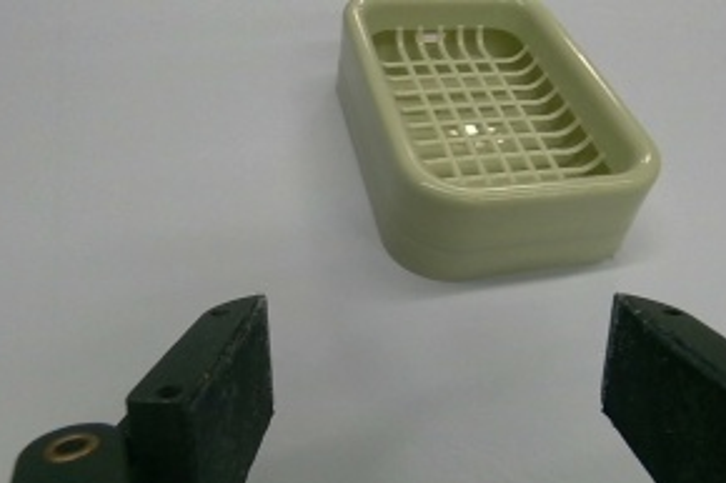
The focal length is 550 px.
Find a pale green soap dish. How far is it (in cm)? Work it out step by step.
Location: (509, 156)
Endpoints: (354, 140), (649, 140)
Apparent size = 649 - 354 = 295 px
True size ~ 9.8 cm
Distance from the camera = focal length * true size / apparent size = 550 * 9.8 / 295 = 18.3 cm
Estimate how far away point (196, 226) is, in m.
0.176
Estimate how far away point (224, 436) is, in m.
0.077
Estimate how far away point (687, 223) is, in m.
0.198
